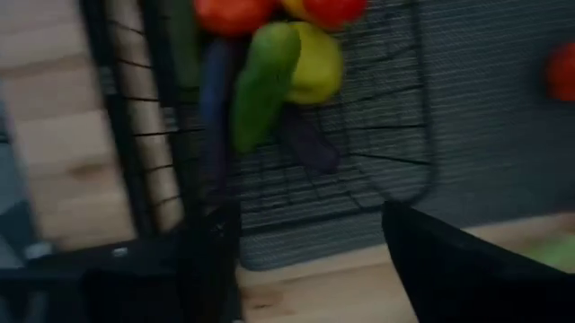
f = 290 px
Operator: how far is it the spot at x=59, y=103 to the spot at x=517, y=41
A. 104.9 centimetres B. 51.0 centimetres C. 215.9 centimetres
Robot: B.
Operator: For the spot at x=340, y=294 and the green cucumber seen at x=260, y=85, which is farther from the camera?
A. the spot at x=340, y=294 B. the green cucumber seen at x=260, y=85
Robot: A.
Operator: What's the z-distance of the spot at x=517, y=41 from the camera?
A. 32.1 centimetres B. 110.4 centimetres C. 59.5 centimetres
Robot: A.
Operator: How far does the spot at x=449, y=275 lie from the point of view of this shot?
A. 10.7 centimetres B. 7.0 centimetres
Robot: B.
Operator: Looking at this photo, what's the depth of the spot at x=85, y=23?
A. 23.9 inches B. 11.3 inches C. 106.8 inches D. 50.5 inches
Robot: B.
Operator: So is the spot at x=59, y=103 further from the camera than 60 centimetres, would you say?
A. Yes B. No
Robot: B.
